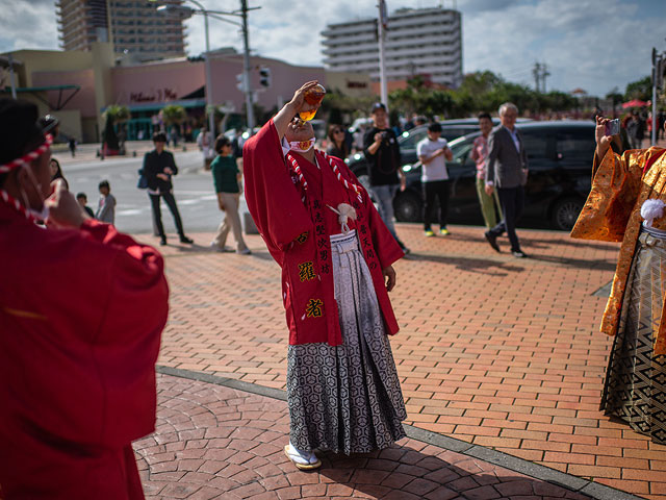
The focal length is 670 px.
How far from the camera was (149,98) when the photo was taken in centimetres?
6706

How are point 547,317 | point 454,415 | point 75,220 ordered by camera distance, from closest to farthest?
point 75,220
point 454,415
point 547,317

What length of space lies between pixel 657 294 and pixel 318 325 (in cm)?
193

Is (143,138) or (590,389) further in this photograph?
(143,138)

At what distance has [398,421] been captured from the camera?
3.77 metres

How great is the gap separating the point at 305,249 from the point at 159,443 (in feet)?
5.27

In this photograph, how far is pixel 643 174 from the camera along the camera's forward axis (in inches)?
158

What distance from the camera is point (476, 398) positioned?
4.58 meters

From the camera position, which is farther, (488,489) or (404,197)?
(404,197)

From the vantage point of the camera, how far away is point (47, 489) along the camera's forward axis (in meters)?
1.91

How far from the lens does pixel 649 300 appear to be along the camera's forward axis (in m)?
3.84

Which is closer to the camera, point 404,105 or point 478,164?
point 478,164

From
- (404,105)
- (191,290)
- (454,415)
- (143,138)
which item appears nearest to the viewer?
(454,415)

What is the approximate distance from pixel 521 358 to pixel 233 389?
2.26 m

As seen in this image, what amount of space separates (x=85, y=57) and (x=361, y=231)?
253ft

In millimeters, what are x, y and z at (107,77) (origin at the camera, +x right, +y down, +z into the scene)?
(-23086, -17648, 68625)

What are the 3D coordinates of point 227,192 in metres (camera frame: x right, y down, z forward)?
(-1.67, -0.91, 10.57)

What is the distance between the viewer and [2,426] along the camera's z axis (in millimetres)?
1894

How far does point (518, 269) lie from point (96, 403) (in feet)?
23.2

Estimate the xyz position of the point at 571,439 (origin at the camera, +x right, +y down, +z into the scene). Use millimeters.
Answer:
(1397, 1105, 3918)

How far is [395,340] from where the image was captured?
19.4 feet

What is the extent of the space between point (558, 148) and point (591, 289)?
390 centimetres

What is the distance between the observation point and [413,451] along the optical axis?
3.87 metres
